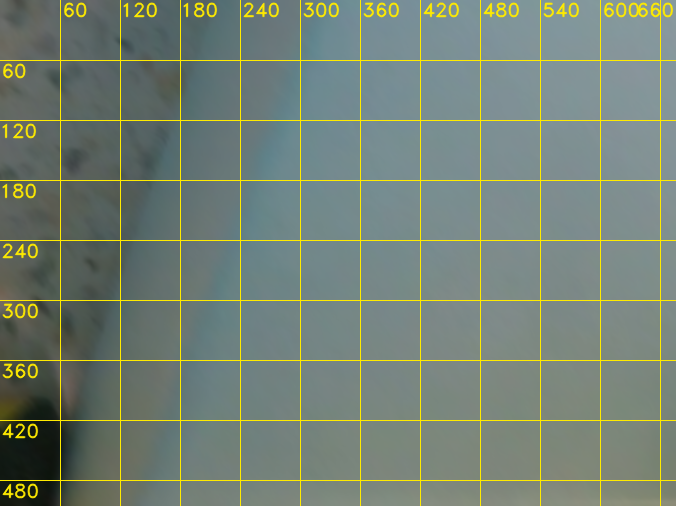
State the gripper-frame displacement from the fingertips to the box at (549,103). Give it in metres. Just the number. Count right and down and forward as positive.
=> +0.015, -0.045, +0.005
